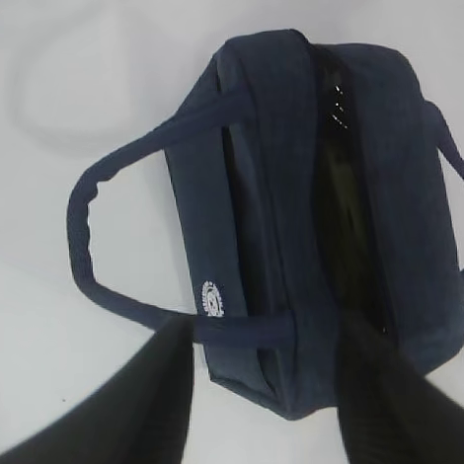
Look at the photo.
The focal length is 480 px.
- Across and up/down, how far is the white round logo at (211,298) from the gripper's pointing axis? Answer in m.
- 0.037 metres left, 0.101 metres down
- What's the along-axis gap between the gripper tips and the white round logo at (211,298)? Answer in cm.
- 20.6 centimetres
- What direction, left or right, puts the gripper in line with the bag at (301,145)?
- right
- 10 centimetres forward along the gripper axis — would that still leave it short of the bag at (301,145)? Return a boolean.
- true
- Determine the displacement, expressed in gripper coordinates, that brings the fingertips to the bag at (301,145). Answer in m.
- 0.020 metres right, 0.021 metres up, 0.155 metres forward
